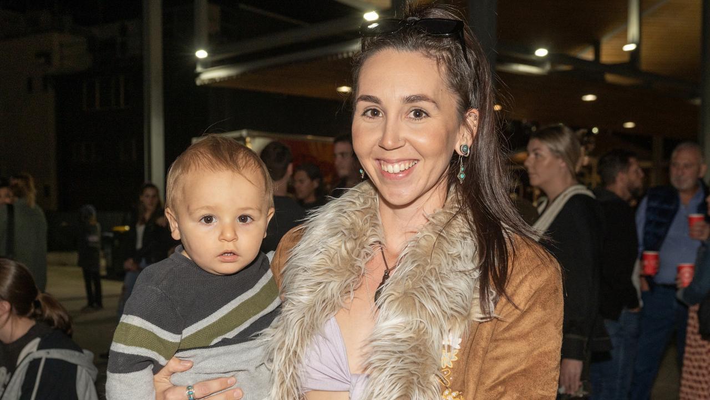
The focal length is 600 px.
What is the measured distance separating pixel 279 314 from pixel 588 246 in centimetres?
220

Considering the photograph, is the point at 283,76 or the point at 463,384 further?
the point at 283,76

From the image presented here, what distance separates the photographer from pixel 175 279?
1.75 metres

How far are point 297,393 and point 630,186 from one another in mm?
4697

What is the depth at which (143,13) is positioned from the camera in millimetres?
8109

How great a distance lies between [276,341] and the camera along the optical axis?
1690 millimetres

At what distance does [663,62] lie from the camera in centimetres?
1118

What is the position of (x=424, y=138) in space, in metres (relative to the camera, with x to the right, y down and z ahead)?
(0.19, -0.17, 1.62)

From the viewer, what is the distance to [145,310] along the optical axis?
1648 mm

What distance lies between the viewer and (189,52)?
19781 millimetres

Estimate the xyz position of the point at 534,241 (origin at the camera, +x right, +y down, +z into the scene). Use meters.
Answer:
(0.48, 0.11, 1.62)

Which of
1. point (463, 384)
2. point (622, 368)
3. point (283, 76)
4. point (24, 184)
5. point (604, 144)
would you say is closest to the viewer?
point (463, 384)

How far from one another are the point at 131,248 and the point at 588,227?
536cm

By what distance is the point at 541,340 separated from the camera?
1438mm

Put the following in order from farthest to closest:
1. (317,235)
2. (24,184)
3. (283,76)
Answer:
1. (283,76)
2. (24,184)
3. (317,235)

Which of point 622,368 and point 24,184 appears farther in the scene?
point 24,184

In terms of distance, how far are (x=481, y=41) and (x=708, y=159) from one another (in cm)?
399

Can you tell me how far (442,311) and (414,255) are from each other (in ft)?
0.63

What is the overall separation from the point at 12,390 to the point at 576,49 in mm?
10063

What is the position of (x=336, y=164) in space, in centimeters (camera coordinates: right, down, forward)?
(-18, -35, 592)

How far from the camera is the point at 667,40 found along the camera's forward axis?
10.6 meters

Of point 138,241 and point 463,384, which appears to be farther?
point 138,241

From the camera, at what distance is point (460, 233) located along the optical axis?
1653mm
